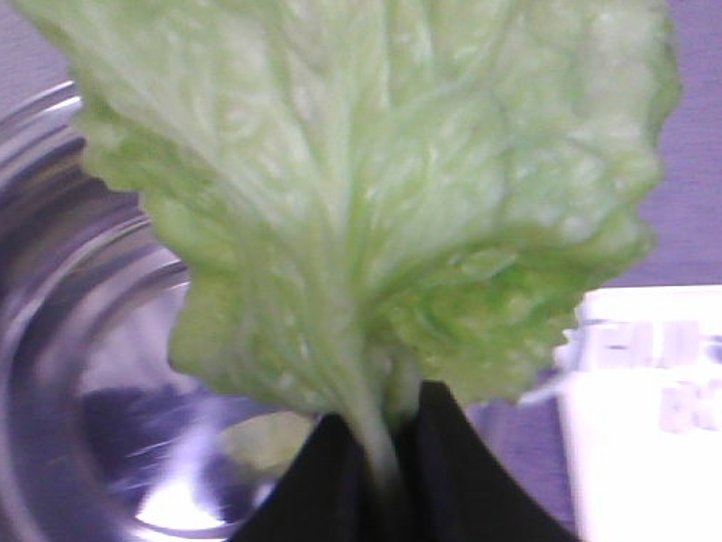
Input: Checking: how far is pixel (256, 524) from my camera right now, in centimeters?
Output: about 7.9 cm
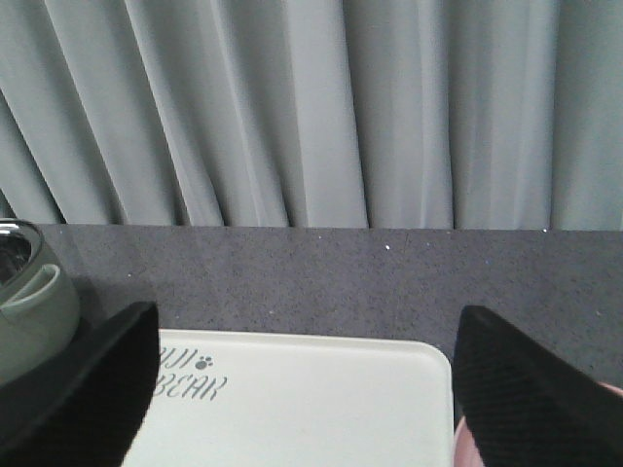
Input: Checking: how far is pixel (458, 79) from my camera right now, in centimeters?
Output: about 62.6 cm
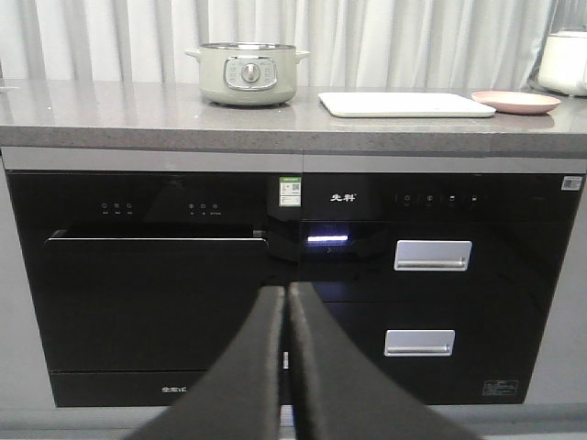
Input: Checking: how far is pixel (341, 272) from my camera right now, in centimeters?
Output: about 102.0 cm
